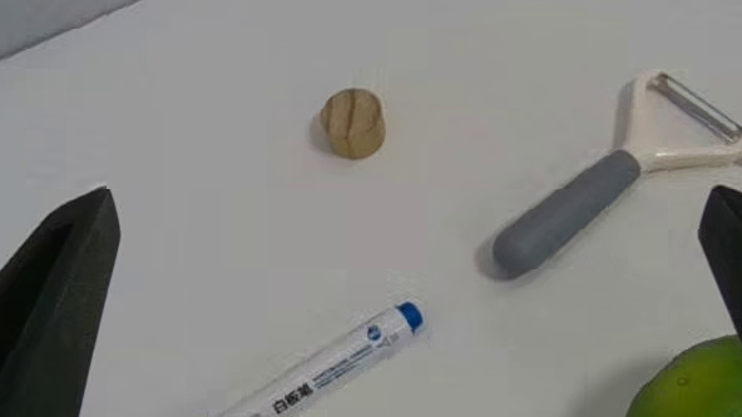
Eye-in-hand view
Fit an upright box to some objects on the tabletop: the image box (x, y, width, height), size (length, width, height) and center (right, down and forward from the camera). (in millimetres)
- small wooden cylinder: [318, 88, 67, 71]; [32, 31, 21]; [-9, -42, 433] mm

